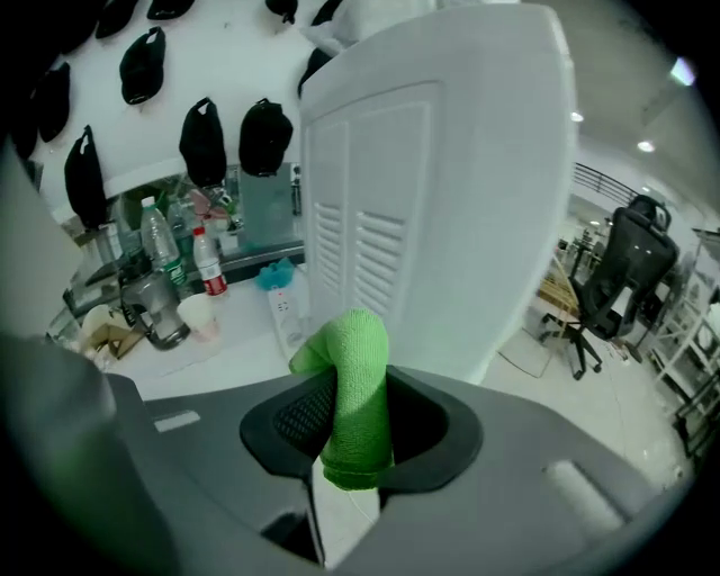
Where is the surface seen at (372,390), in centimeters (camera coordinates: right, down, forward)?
(0.6, 6.0, 8.5)

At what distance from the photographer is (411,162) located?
3.72 inches

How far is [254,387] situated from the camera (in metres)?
0.061

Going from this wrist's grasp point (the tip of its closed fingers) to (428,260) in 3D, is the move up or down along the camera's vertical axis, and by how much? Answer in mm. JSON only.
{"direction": "up", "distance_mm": 69}

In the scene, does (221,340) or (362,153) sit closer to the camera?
(362,153)

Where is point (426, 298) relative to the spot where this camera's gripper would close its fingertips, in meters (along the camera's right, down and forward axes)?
(0.055, -0.042, 0.016)

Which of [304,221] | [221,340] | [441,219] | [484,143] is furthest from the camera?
[221,340]

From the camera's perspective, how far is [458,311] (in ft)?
0.350

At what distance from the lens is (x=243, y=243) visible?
2.097 ft

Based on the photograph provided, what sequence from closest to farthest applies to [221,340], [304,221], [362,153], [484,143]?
[484,143] < [362,153] < [304,221] < [221,340]

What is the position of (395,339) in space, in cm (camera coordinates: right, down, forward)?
(3.3, 5.6, 16.4)

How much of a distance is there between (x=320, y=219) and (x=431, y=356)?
0.193 m

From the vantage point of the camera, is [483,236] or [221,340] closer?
[483,236]

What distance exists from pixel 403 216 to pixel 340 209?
3.03 inches

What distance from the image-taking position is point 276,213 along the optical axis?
2.175ft

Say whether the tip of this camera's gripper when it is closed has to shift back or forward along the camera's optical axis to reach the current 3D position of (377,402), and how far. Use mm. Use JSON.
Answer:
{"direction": "back", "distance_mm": 24}

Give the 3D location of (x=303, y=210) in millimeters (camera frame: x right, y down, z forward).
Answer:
(-84, -104, 224)

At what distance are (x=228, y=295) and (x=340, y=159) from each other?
514 mm

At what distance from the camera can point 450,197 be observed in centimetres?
8.6

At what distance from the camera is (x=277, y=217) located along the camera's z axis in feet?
2.211

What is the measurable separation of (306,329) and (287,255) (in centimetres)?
35.4

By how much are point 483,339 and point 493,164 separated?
0.371 feet

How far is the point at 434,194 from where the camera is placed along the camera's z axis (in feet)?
0.302

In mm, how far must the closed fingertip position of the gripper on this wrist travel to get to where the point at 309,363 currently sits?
32

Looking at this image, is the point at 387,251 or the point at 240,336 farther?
the point at 240,336

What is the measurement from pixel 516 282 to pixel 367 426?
11.4 centimetres

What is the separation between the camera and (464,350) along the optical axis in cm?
11.2
